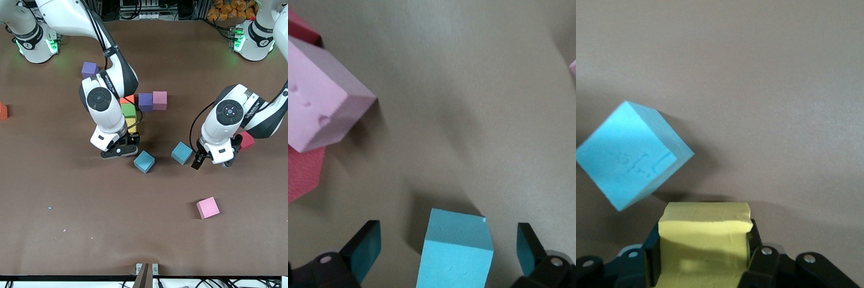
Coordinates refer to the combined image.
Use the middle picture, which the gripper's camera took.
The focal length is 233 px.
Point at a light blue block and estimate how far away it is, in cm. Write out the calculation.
Pixel: (457, 255)
Endpoints: (423, 247), (491, 259)
Size in the image = sqrt((491 - 423)^2 + (259 - 247)^2) = 69 px
Real size: about 5.8 cm
Depth = focal length * real size / size in the image = 233 * 5.8 / 69 = 19.6 cm
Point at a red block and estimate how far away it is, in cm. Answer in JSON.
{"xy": [288, 174], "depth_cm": 18.8}
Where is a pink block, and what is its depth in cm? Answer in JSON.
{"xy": [315, 90], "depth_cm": 16.7}
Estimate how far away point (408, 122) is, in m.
0.23
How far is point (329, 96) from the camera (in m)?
0.17
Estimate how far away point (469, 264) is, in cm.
19.6
